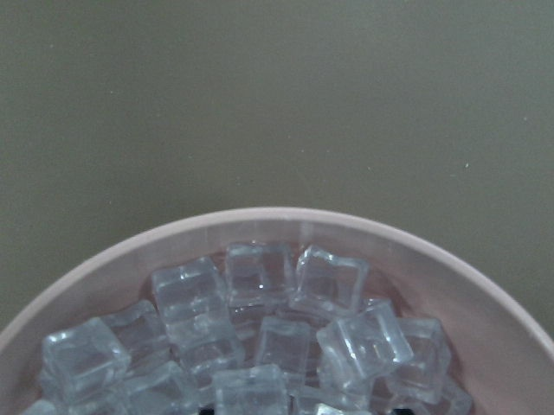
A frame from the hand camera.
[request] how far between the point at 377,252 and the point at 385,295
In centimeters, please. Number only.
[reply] 2.1
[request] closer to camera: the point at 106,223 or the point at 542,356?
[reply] point at 542,356
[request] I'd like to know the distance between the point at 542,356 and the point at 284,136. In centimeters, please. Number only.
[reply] 14.9
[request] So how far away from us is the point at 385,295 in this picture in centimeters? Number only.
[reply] 16.5
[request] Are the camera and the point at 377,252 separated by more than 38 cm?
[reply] no
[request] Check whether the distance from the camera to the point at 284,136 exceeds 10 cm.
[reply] yes
